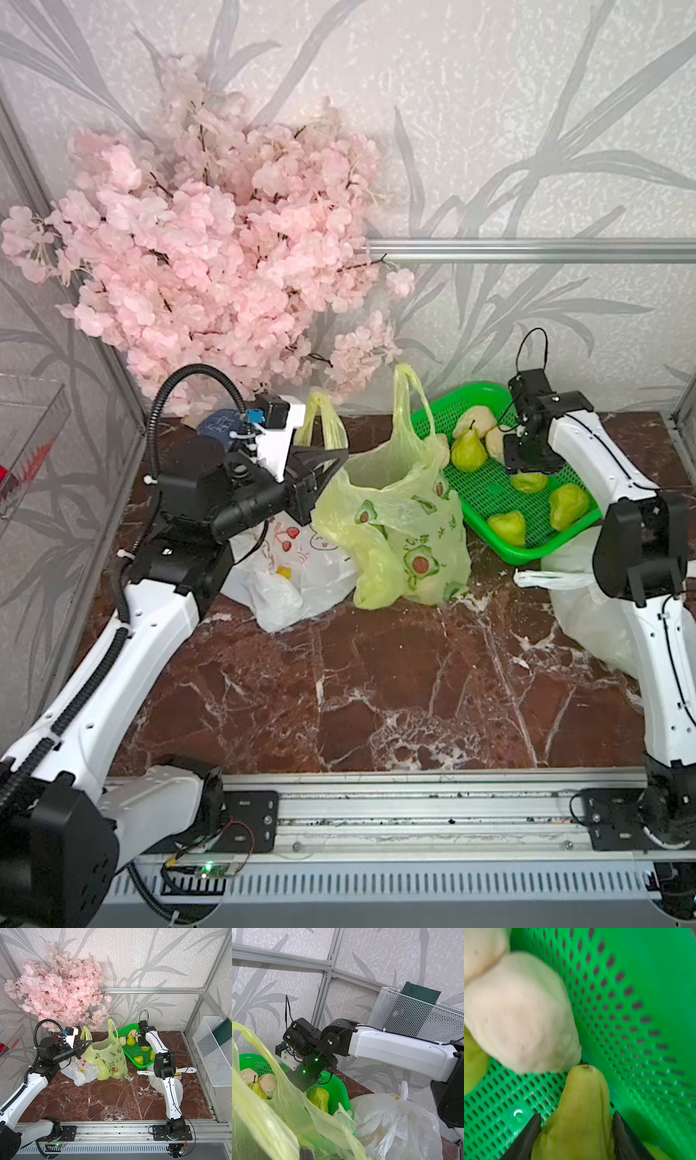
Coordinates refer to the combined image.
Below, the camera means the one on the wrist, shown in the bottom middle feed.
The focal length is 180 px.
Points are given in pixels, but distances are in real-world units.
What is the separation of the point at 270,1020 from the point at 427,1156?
62.4 centimetres

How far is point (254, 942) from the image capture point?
0.47 metres

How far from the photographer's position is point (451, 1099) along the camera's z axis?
371 millimetres

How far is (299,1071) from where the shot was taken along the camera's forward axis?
0.44m

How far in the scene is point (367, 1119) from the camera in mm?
477

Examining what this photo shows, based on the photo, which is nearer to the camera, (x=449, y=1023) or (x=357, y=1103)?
(x=357, y=1103)

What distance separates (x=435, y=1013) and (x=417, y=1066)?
1.176ft

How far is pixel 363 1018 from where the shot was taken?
2.771 ft

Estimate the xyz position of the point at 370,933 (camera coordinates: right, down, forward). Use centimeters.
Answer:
(7.3, -39.6, 76.7)

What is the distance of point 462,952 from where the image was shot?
68.5 centimetres

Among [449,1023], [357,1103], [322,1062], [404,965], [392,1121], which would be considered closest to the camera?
[322,1062]

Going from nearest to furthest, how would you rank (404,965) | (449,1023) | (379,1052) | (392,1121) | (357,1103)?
(379,1052)
(392,1121)
(357,1103)
(449,1023)
(404,965)

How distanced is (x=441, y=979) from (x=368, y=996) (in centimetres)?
24.1

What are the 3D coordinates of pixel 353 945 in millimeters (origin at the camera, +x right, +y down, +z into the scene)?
(12, -376, 797)

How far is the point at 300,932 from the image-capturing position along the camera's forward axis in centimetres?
61.4

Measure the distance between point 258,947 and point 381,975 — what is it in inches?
19.02

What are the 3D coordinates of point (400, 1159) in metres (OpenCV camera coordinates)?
(0.124, 0.271, 0.476)

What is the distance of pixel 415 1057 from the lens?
1.242ft

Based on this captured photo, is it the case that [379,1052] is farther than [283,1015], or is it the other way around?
[283,1015]

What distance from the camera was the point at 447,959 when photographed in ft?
2.30

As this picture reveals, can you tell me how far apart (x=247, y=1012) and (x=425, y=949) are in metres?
0.63

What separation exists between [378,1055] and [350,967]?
54.5 cm
